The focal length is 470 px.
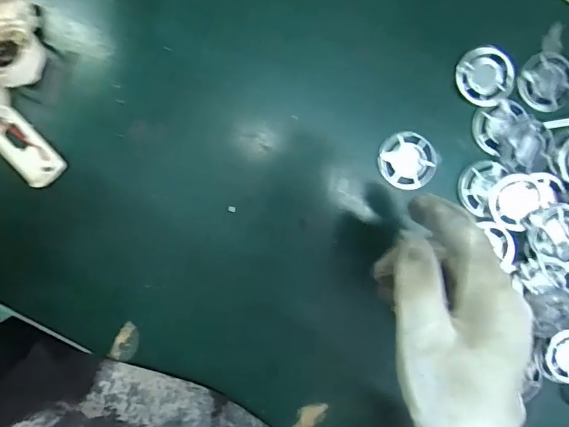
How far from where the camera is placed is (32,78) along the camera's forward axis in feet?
1.026

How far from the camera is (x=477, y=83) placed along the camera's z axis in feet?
1.088

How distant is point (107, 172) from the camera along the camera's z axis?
0.388 m

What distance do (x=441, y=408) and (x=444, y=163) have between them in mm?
175

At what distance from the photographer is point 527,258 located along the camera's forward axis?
1.110 ft

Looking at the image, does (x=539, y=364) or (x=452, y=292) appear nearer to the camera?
(x=452, y=292)

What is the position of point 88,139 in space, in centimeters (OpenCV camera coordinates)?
(-15.8, -5.9, 38.0)

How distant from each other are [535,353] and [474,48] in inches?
9.13

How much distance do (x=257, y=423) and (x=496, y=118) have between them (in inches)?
11.09

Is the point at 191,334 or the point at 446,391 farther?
the point at 191,334

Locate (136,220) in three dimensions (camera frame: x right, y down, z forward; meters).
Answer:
(-0.123, 0.005, 0.393)

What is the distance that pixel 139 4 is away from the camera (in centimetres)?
35.8

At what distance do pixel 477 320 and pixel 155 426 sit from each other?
0.707ft

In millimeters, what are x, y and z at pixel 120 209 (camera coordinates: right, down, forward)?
(-135, -4, 389)

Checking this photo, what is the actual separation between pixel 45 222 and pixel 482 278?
321 millimetres

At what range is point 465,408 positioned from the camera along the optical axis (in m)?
0.236

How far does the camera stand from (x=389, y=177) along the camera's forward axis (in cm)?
33.3

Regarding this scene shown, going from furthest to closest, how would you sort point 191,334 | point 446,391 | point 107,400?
point 191,334 → point 107,400 → point 446,391

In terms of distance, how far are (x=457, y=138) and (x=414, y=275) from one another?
13.8 cm

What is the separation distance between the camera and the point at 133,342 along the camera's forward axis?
0.346 m

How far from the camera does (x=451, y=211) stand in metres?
0.252

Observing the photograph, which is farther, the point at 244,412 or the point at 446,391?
the point at 244,412

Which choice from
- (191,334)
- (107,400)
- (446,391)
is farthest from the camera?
(191,334)
